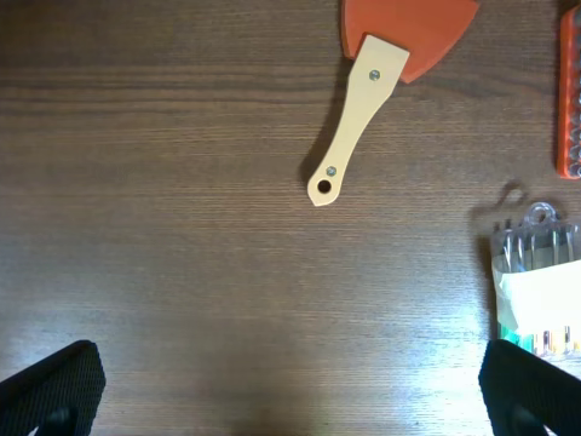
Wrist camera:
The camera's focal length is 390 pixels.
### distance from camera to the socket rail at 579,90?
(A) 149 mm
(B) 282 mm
(B) 282 mm

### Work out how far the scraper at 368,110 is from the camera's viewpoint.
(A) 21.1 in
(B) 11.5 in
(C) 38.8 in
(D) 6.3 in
(B) 11.5 in

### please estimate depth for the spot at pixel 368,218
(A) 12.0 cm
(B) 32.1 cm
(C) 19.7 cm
(B) 32.1 cm

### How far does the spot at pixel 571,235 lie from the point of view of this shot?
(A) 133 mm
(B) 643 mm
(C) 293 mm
(C) 293 mm

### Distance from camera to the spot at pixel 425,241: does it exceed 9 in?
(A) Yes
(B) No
(A) Yes

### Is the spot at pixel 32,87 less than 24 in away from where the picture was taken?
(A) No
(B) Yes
(B) Yes

